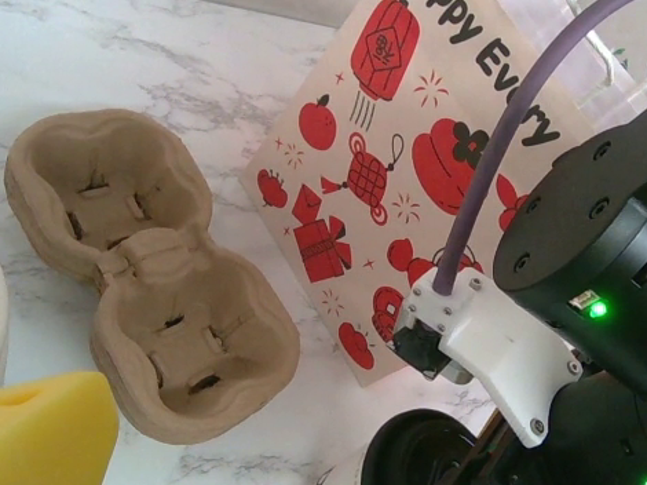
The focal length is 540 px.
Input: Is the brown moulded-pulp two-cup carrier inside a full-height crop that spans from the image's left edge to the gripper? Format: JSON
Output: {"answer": "yes"}
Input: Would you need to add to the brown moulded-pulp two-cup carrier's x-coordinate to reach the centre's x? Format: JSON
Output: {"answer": "yes"}
